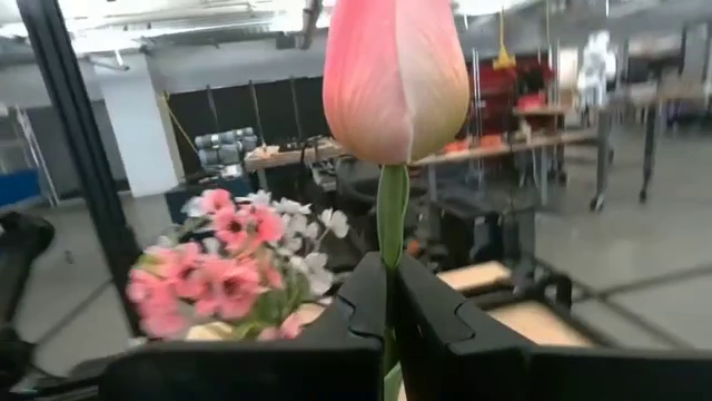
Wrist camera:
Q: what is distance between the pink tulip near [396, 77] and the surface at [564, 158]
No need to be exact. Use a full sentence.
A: A string stretched from the pink tulip near [396, 77] to the surface at [564, 158] would measure 174 inches.
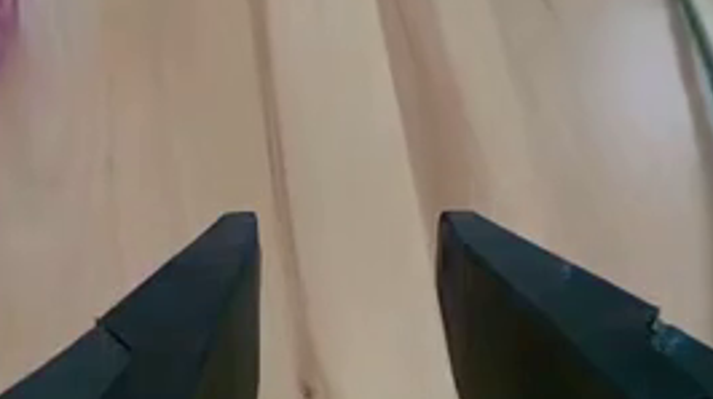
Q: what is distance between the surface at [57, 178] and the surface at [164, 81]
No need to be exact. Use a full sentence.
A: A string stretched from the surface at [57, 178] to the surface at [164, 81] would measure 2 inches.
